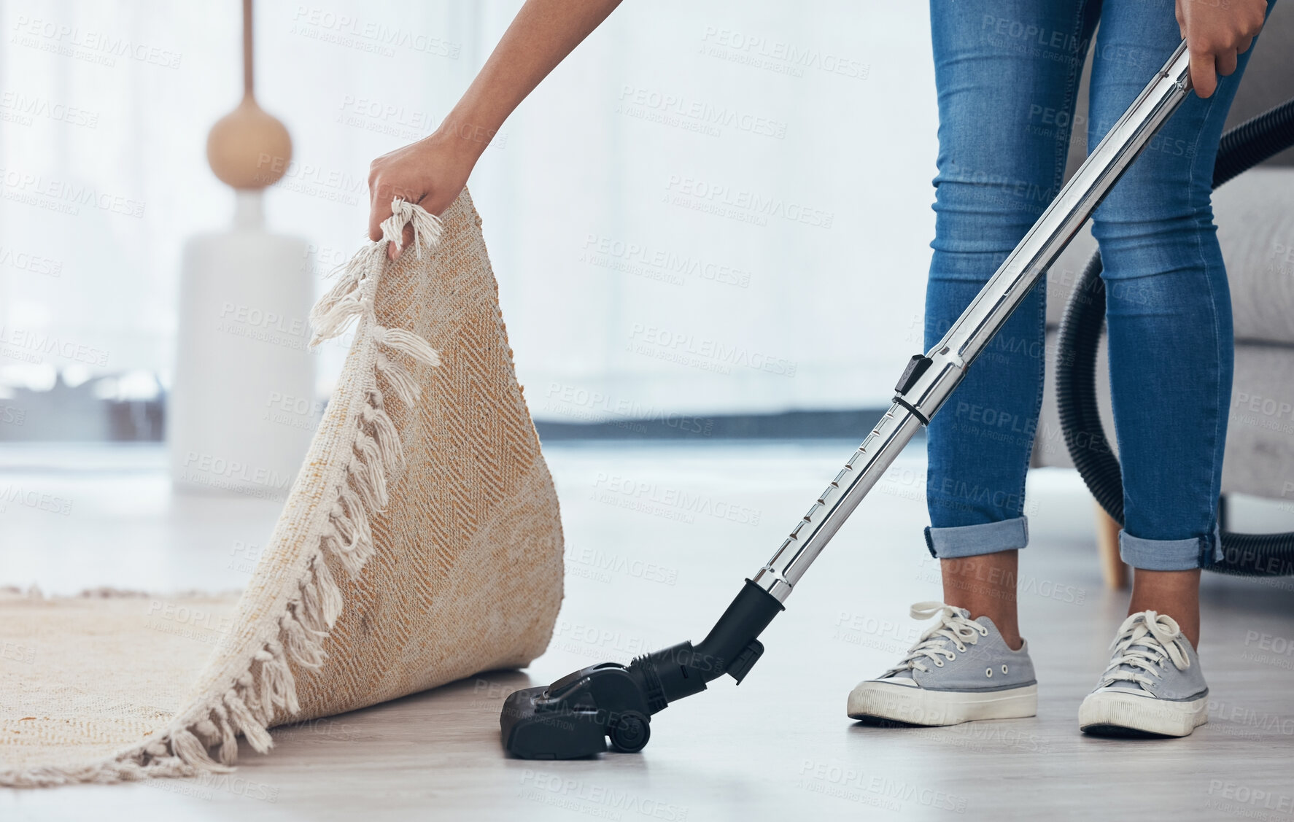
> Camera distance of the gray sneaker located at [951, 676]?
211.6 centimetres
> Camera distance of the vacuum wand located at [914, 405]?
199.4 centimetres
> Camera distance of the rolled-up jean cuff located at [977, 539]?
216.0 centimetres
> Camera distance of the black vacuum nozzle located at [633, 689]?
194.6 centimetres
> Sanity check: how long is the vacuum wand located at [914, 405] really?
97.8 centimetres
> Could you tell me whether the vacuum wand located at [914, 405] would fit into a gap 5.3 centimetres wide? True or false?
true
